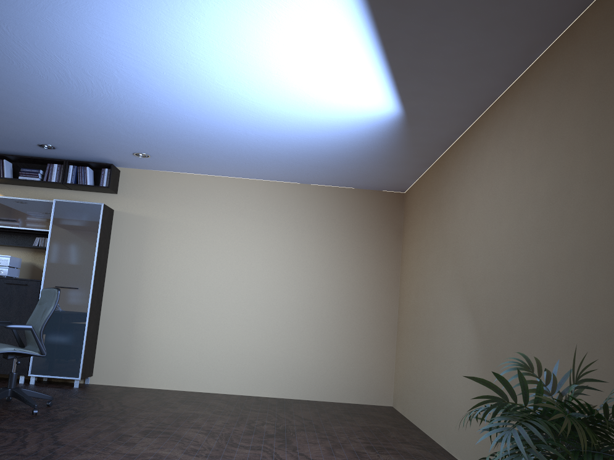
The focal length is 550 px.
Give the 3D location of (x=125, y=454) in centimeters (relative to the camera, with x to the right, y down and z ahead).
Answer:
(-135, 167, 403)

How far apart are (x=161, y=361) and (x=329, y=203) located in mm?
3199

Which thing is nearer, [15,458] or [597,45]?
[597,45]

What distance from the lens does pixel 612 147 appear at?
9.29 feet

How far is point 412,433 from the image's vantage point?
5.66 m

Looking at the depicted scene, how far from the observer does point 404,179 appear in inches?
285

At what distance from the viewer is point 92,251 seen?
717cm

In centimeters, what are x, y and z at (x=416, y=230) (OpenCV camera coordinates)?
(140, 1, 699)

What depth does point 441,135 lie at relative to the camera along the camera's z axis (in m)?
5.50

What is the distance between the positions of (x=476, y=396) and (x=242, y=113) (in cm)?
332

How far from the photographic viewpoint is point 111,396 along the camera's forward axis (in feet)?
21.3

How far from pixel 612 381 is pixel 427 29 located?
7.75 feet

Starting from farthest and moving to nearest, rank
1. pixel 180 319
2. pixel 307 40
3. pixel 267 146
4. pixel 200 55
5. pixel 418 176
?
pixel 180 319 → pixel 418 176 → pixel 267 146 → pixel 200 55 → pixel 307 40

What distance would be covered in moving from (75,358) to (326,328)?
3298mm

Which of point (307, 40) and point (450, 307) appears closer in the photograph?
point (307, 40)

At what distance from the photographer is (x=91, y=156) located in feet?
24.3

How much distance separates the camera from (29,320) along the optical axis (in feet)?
18.7

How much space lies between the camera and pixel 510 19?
340 centimetres

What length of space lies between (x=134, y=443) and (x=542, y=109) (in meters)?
3.96

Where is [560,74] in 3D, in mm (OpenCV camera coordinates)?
(1602, -982, 3489)

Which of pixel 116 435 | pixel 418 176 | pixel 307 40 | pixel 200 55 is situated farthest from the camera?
pixel 418 176

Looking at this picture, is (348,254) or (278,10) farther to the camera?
(348,254)

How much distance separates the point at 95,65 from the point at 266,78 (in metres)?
1.40
